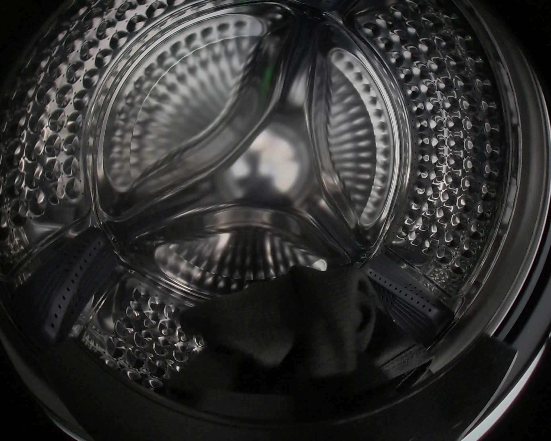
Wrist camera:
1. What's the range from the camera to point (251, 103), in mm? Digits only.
120
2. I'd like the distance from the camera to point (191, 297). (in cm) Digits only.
21.2
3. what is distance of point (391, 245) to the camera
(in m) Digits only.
0.239
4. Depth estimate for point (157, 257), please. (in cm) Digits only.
18.1
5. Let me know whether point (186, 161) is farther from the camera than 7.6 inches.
no
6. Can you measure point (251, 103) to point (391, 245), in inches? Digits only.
12.5
